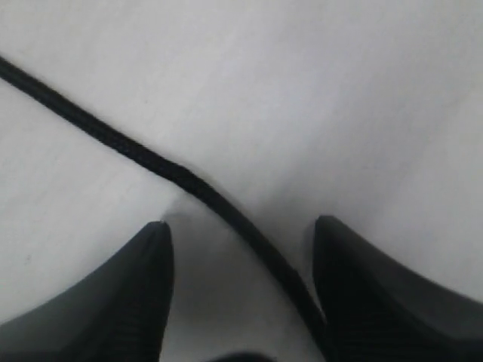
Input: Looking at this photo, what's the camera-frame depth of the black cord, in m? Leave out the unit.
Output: 0.120
